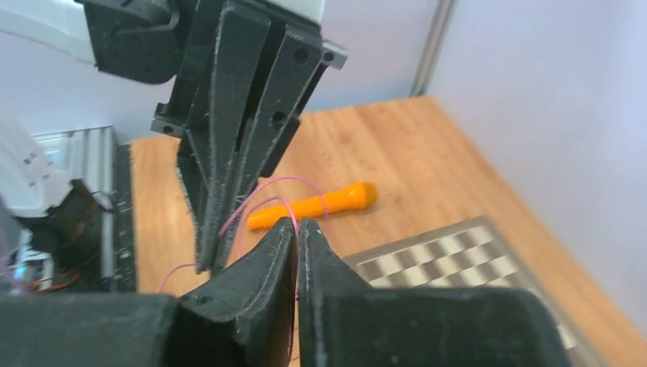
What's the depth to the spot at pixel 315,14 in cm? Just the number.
19.3
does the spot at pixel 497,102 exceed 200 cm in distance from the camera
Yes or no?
No
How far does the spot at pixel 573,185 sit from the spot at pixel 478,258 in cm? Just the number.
20.6
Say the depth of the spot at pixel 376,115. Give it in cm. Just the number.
90.5
